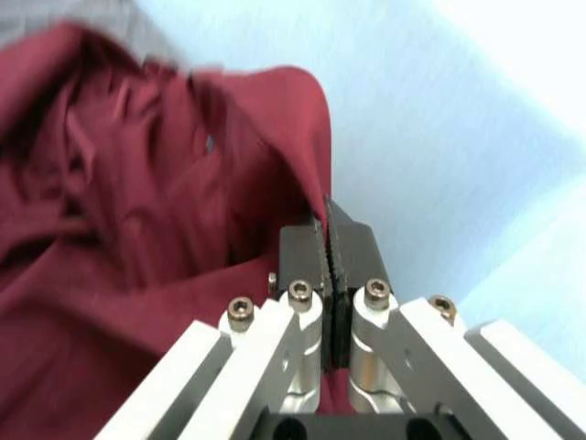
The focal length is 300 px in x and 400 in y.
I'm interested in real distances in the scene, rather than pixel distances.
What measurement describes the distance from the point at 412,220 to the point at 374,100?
0.18 m

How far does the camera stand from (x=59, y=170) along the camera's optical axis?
289mm

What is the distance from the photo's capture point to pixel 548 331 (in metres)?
0.34

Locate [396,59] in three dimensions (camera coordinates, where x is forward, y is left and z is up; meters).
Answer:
(0.492, -0.178, 0.199)

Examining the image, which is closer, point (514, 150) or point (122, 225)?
point (122, 225)

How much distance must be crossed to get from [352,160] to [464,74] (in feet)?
0.67

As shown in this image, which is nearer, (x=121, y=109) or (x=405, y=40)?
(x=121, y=109)

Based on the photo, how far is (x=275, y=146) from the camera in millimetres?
135

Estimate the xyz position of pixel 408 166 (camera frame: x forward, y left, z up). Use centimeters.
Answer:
(52.3, -21.0, 7.1)

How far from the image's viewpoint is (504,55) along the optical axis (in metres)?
0.44

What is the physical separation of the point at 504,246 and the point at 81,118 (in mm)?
607

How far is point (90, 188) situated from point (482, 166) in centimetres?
53.7

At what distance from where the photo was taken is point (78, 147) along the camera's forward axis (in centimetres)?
29.1

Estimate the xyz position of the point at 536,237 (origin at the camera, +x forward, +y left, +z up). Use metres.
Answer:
(0.448, -0.376, -0.021)

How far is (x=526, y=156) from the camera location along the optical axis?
0.45 m

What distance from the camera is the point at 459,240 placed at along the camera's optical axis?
0.52 meters

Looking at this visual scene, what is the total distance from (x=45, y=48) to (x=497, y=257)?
65.8 cm

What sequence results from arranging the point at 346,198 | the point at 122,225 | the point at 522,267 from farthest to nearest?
the point at 346,198 > the point at 522,267 > the point at 122,225

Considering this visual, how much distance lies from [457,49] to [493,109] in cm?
8.9

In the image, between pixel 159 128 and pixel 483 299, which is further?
pixel 483 299

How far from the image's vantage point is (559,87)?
437 mm

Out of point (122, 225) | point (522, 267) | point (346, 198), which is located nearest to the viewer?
point (122, 225)

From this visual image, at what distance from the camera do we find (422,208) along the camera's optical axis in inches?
20.89
